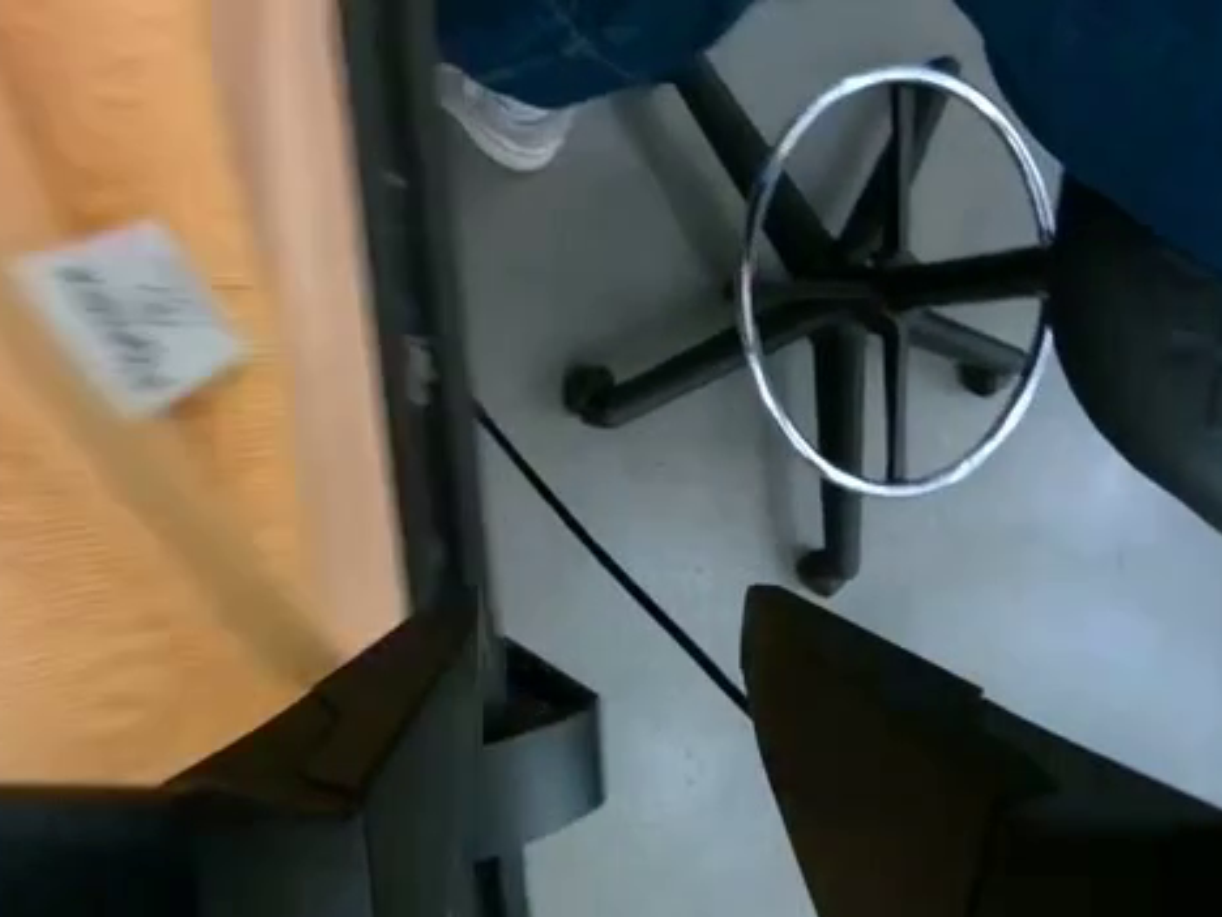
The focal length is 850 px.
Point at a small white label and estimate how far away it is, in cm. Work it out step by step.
Location: (124, 301)
Opposite edges: (80, 241), (189, 391)
Size in pixels = sqrt((189 - 80)**2 + (391 - 241)**2) = 185 px
True size ~ 3.1 cm
Depth = focal length * true size / size in pixels = 850 * 3.1 / 185 = 14.2 cm
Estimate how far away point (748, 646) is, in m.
0.101
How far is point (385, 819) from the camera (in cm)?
6.2
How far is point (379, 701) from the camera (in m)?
0.072
